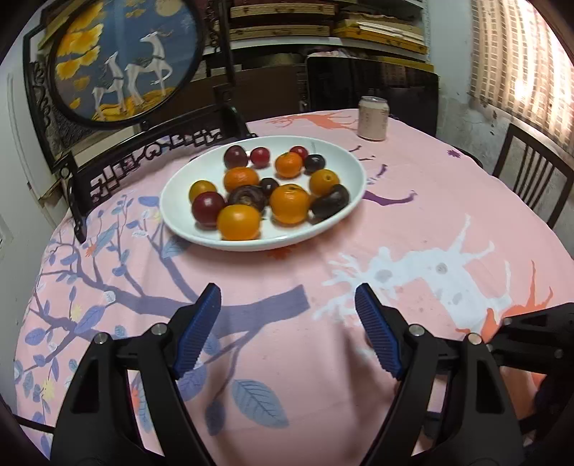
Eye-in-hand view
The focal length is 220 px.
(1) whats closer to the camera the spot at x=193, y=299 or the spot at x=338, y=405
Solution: spot at x=338, y=405
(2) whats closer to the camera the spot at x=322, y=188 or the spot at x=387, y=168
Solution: spot at x=322, y=188
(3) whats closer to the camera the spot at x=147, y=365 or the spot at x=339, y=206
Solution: spot at x=147, y=365
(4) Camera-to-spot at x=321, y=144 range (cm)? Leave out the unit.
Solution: 32.3
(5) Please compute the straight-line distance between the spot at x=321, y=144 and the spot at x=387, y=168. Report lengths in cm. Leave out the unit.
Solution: 11.2
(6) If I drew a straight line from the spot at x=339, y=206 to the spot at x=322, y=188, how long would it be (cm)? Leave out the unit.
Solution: 3.8
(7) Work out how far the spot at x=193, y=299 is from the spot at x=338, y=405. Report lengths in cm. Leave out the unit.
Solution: 14.3
